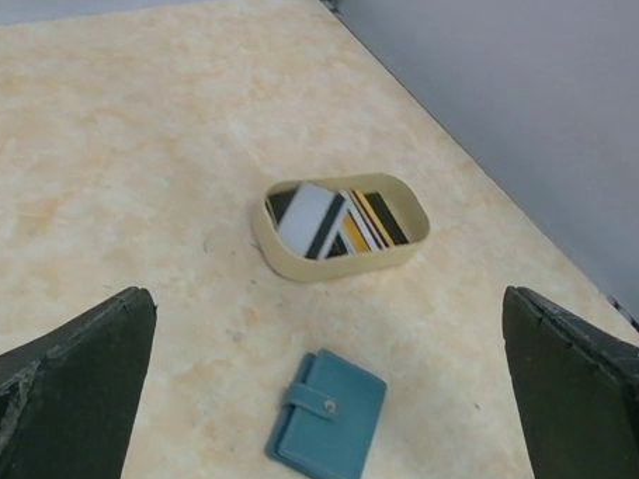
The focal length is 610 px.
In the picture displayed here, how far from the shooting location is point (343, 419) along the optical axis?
516mm

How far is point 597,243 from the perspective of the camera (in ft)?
2.684

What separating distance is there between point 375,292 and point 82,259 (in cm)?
28.7

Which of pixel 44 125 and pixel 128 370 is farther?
pixel 44 125

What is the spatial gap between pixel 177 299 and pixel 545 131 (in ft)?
1.823

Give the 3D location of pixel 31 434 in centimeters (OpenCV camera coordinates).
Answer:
(-4.2, 2.9, 9.0)

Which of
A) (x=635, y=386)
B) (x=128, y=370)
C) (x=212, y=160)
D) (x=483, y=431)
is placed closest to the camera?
(x=635, y=386)

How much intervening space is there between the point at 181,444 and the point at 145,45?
475mm

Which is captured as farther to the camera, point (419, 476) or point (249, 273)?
point (249, 273)

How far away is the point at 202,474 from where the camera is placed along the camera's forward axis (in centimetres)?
46.5

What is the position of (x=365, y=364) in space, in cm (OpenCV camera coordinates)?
(4.4, 11.8, 57.8)

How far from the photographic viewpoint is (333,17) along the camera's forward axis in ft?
3.021

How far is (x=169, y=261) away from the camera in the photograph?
1.843ft

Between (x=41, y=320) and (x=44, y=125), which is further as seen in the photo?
(x=44, y=125)

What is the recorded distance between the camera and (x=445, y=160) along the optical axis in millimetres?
812

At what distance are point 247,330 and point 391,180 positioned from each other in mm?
250

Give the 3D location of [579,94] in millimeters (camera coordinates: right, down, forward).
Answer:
(335, -187, 772)

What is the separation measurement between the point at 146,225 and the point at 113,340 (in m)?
0.471

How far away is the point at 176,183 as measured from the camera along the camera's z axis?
0.618 m

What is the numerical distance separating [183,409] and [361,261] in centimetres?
22.9

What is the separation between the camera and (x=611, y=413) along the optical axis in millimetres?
92

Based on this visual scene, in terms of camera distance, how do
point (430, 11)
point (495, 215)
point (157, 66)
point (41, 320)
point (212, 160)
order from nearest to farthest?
point (41, 320) < point (212, 160) < point (157, 66) < point (495, 215) < point (430, 11)

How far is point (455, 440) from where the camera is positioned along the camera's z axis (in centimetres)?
56.7
